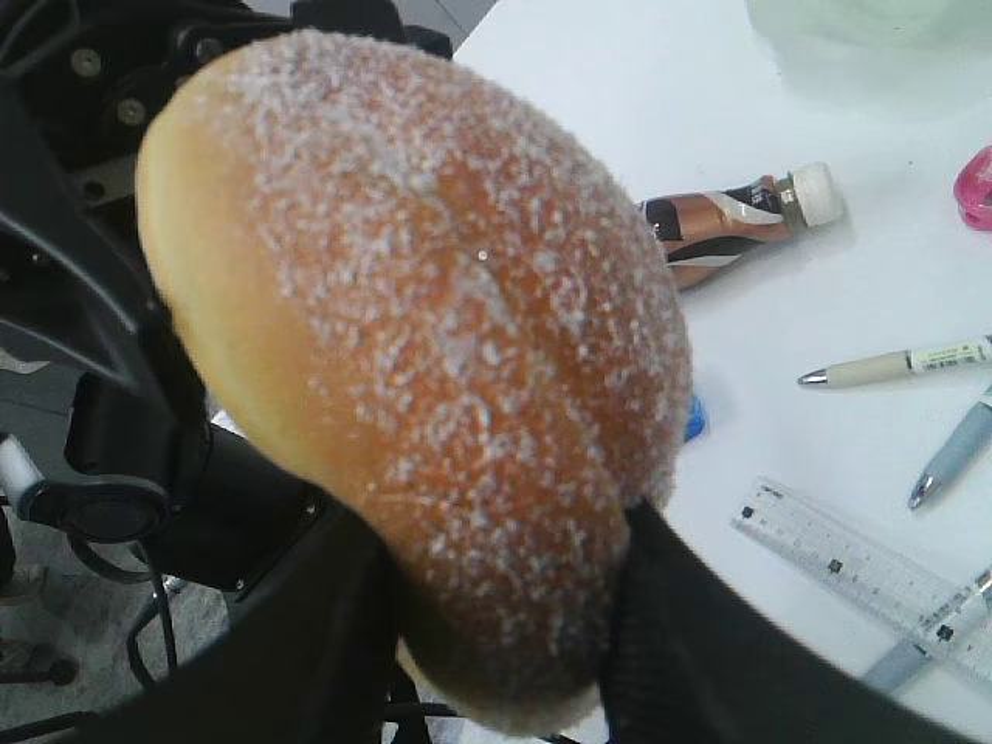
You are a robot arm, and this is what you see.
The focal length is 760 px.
Operator: For my lab report, what is the width of the bun at [420, 357]? Tell me briefly.
Robot: Looks like 7.9 centimeters.
Operator: How far from the camera would you say the bun at [420, 357] is? Tell me briefly.
Robot: Roughly 8.2 centimeters from the viewpoint.
